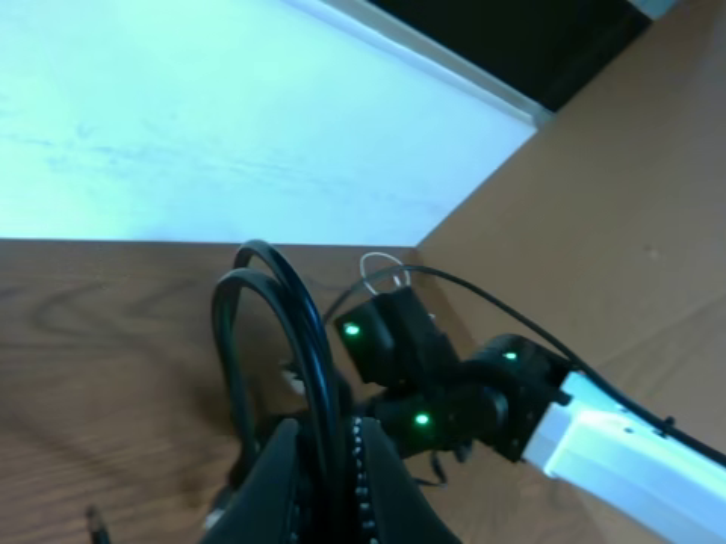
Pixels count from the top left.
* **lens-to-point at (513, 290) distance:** 1.001 m
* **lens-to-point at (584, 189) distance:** 0.913 m
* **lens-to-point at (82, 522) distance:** 0.401 m
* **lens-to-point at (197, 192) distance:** 0.616 m
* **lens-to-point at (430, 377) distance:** 0.354 m
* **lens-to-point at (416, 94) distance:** 0.685 m
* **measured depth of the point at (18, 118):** 0.413 m
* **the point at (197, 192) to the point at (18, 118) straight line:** 0.226 m
